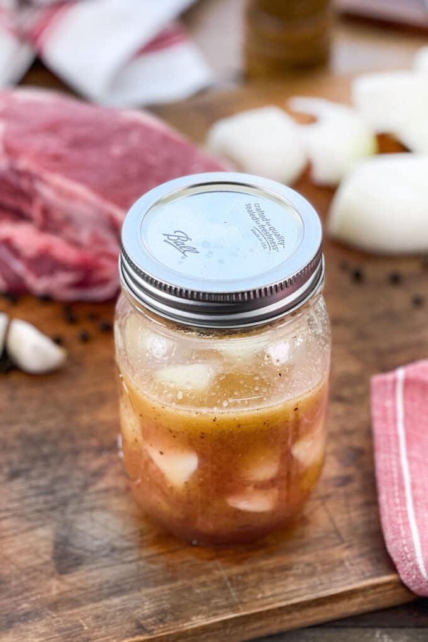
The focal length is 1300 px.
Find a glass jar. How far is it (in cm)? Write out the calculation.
Pixel: (223, 355)
Endpoints: (223, 172), (223, 542)
Apparent span = 542 - 172 = 370 px
Actual span ≈ 13.8 cm
Distance from the camera = focal length × actual span / apparent span = 1300 × 13.8 / 370 = 48.5 cm
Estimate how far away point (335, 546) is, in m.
0.53
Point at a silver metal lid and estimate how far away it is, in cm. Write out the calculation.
Pixel: (221, 251)
Endpoints: (121, 251), (320, 249)
Apparent span = √((320 - 121)² + (251 - 249)²) = 199 px
Actual span ≈ 7.2 cm
Distance from the camera = focal length × actual span / apparent span = 1300 × 7.2 / 199 = 47.0 cm
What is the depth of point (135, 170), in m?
0.66
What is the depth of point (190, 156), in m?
0.67
